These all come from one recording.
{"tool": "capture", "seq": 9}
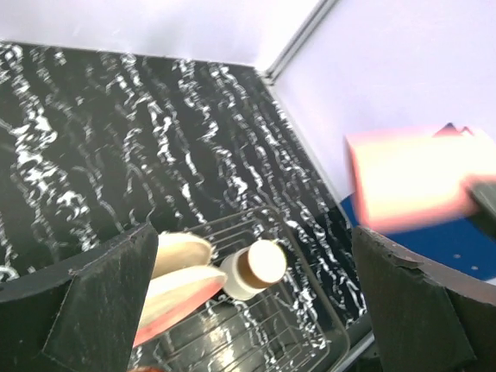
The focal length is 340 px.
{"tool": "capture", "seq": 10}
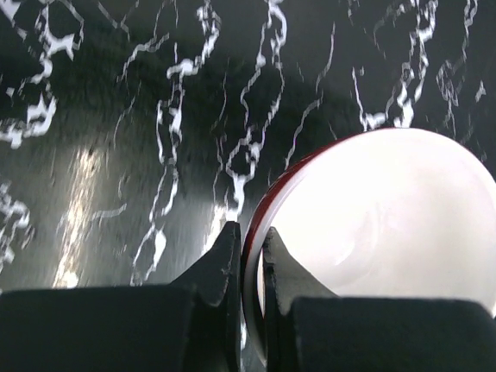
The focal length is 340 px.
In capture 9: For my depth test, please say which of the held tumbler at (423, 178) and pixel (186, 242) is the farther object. pixel (186, 242)
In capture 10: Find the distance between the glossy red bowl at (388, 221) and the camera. 16 centimetres
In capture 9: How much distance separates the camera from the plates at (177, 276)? 30 centimetres
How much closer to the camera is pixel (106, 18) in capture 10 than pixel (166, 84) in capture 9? 51 centimetres
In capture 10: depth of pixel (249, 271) 12 centimetres
